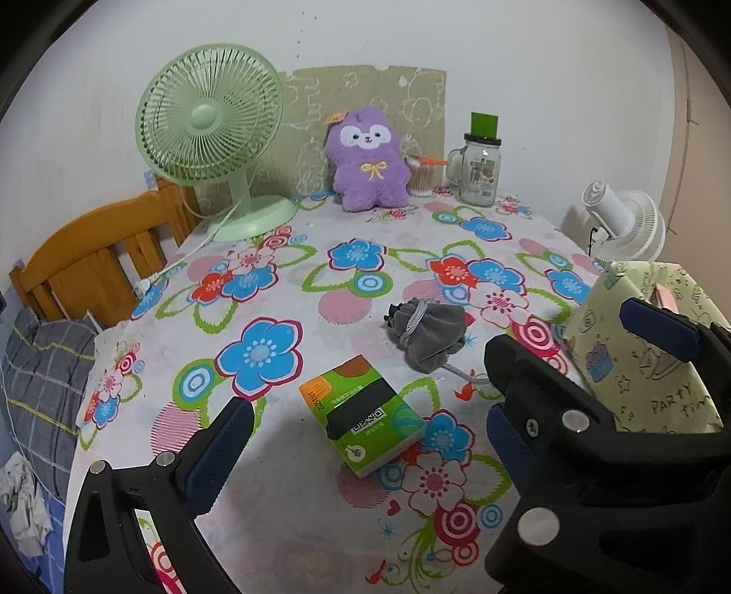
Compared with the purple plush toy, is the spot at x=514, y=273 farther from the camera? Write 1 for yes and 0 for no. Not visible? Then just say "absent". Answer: 0
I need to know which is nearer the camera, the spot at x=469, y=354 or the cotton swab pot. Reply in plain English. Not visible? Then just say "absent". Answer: The spot at x=469, y=354, by the look of it.
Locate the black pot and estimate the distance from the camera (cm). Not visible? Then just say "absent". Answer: absent
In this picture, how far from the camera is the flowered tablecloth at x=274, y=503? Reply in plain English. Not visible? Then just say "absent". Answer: Maybe 14.3 cm.
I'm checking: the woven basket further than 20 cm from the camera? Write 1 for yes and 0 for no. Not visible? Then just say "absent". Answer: absent
